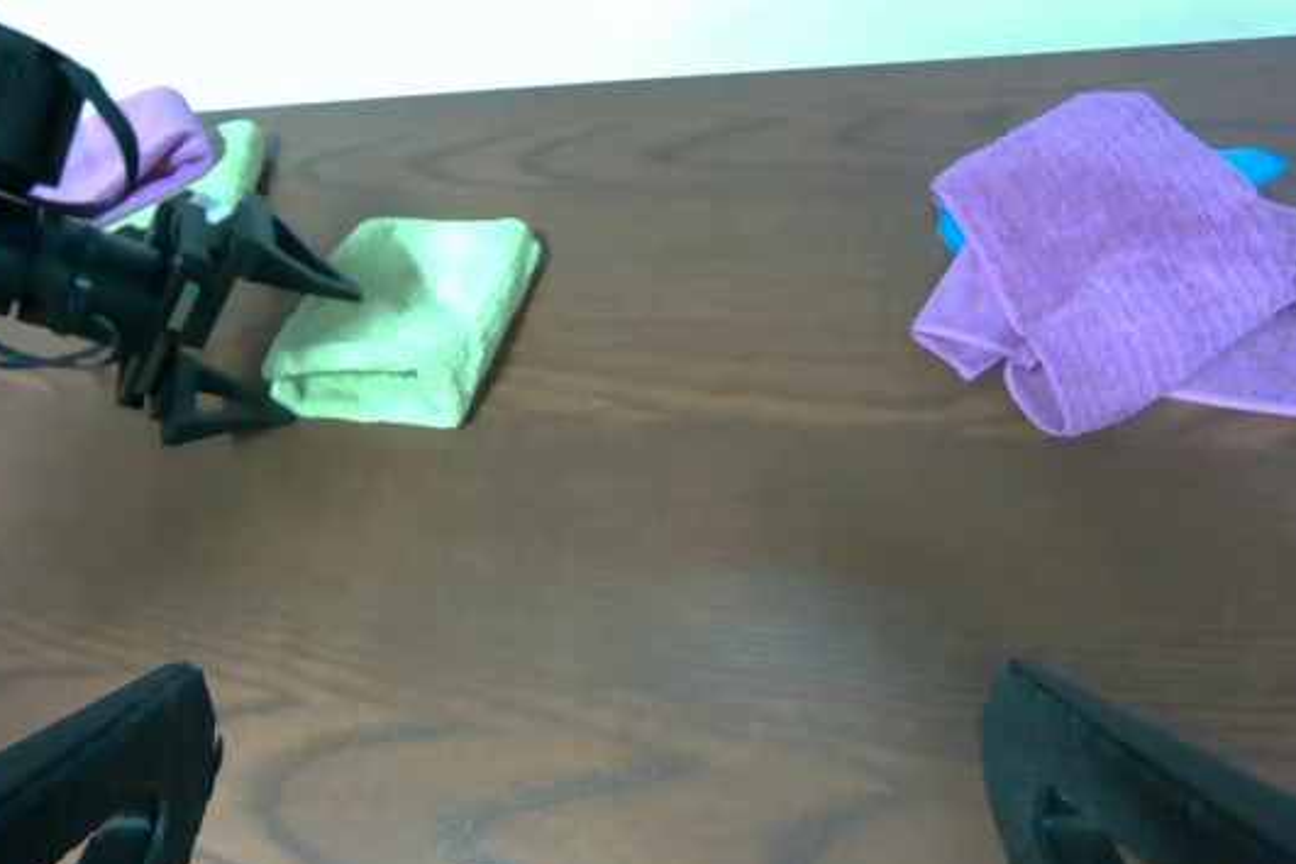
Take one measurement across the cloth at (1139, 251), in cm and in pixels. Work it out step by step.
Physical size ≈ 15.9 cm
Edges: (1132, 94), (1147, 404)
Size in pixels = √((1147 − 1132)² + (404 − 94)²) = 310 px
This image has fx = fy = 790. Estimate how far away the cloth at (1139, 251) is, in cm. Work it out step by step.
Distance = focal length × physical size ÷ size in pixels = 790 × 15.9 ÷ 310 = 40.5 cm
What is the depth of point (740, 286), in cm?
48.9
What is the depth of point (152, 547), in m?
0.46
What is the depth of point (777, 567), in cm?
37.8
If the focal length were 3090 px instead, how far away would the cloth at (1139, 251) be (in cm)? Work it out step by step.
Distance = focal length × physical size ÷ size in pixels = 3090 × 15.9 ÷ 310 = 158.5 cm
